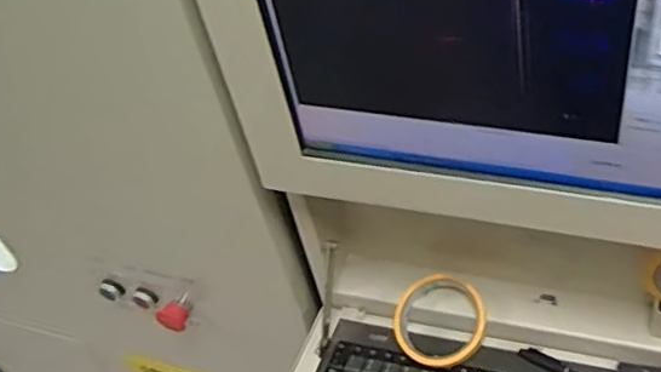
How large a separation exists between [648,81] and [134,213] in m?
1.177

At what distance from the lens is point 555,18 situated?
0.408 metres

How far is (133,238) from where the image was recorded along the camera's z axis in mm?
1455

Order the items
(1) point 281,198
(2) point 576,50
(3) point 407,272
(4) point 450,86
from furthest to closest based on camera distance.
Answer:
(3) point 407,272, (1) point 281,198, (4) point 450,86, (2) point 576,50

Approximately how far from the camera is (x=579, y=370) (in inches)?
25.34

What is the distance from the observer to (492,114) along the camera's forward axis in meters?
0.479

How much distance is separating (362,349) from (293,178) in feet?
0.689

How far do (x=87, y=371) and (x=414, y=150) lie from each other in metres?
1.098

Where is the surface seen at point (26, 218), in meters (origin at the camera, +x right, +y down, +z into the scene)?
(-0.520, 0.056, 1.323)

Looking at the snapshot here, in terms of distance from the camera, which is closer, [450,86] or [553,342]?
[450,86]

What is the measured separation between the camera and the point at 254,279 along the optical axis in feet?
4.773

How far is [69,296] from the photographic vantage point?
1.385 metres

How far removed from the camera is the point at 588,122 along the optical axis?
17.71 inches

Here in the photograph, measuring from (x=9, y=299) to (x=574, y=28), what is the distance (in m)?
1.270

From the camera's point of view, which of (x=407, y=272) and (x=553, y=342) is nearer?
(x=553, y=342)

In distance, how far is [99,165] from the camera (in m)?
1.367

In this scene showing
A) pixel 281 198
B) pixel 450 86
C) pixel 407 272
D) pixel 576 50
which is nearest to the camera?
pixel 576 50

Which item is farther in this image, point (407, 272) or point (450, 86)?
point (407, 272)

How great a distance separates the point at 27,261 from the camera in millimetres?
1363

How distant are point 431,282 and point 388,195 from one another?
138mm

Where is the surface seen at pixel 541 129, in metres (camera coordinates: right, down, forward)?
(0.145, -0.039, 0.464)

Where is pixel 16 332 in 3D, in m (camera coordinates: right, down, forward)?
(-0.563, 0.268, 1.396)

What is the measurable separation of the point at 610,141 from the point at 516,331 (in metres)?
0.287
